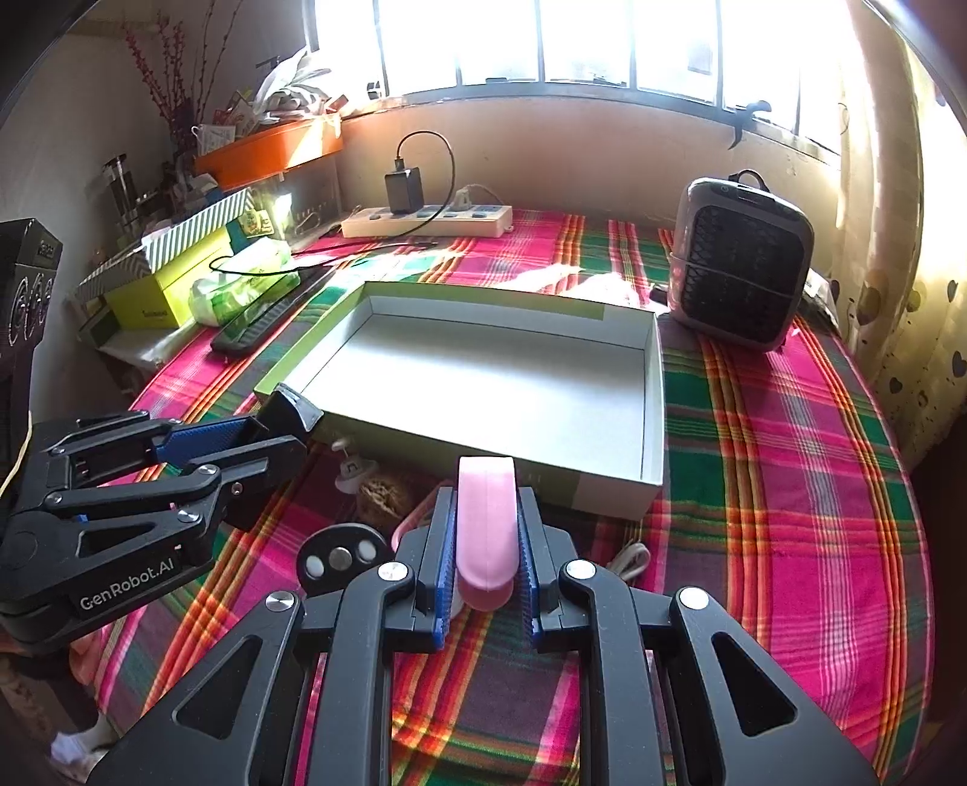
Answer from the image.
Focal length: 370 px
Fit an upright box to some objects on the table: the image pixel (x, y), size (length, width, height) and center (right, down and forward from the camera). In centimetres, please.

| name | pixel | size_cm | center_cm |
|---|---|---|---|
| brown round object | [384, 499] | [2.6, 2.5, 2.4] | [-4.8, 5.7, 17.4] |

